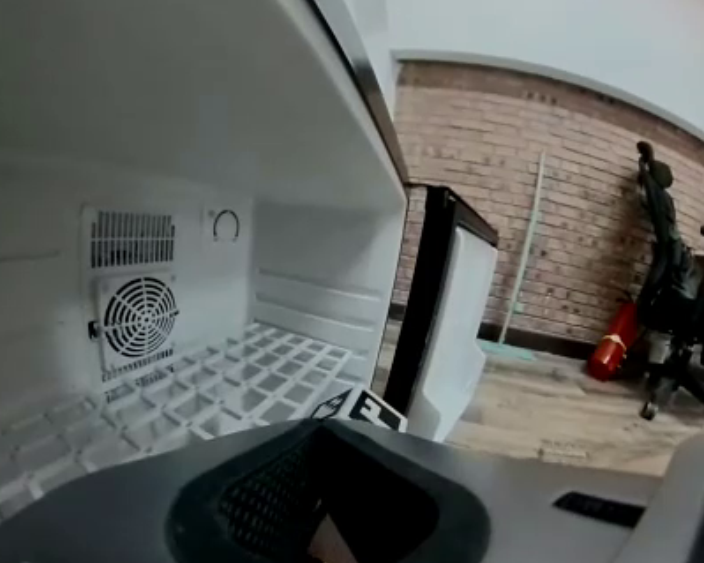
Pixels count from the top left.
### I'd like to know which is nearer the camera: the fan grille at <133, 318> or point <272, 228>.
The fan grille at <133, 318> is in front.

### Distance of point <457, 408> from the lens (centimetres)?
Its depth is about 55.0 cm.

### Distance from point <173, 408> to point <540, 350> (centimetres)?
Just about 161.7 cm.

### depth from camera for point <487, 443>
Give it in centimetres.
It's about 55.7 cm away.

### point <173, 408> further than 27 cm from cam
no

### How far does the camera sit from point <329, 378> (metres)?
It's roughly 0.262 m from the lens.

